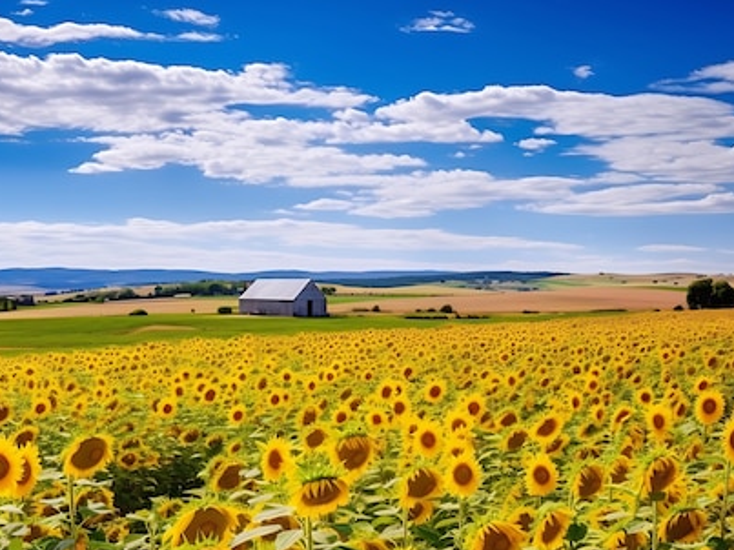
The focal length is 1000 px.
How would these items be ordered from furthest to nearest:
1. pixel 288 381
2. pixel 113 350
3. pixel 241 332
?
pixel 241 332 → pixel 113 350 → pixel 288 381

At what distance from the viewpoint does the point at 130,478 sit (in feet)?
34.8

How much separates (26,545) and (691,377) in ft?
32.6

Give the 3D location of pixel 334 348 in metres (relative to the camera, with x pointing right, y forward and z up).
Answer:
(-0.72, 21.78, -1.61)

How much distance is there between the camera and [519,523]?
18.5 ft

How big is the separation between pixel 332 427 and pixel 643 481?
115 inches

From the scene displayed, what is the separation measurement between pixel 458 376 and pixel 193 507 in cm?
951

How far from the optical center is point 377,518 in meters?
6.21

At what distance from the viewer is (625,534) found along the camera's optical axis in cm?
561

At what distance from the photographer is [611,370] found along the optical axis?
13.3 m

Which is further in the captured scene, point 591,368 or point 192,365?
point 192,365

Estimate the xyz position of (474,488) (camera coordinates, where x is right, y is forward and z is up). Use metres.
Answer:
(0.63, 5.91, -1.26)

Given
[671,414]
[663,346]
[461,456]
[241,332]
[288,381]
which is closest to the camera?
[461,456]

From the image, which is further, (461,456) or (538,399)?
(538,399)

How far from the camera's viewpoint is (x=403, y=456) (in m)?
7.53

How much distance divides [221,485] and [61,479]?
1308 mm

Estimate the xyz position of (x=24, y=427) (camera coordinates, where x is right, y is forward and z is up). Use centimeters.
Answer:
(-352, 1003, -157)

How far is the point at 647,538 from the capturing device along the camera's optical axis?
6007 millimetres

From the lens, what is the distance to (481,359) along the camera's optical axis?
1733 cm

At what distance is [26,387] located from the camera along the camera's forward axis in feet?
45.0

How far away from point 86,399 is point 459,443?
7.07 meters

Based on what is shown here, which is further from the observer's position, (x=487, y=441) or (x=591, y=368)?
(x=591, y=368)

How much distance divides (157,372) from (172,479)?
5.13 m
